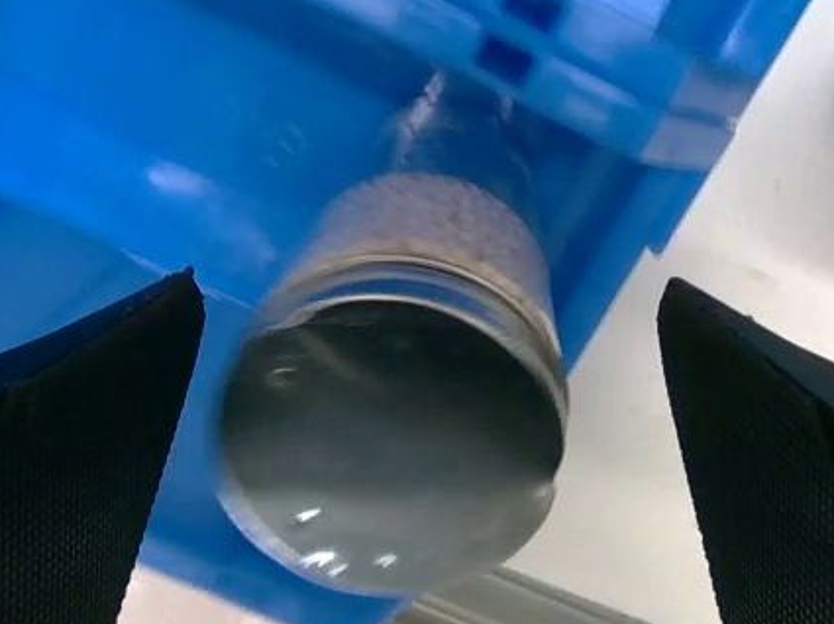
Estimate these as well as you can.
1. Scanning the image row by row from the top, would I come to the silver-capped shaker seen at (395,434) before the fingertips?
no
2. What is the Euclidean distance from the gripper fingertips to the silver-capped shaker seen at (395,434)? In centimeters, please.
3.6 cm
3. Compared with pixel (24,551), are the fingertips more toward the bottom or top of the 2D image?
top
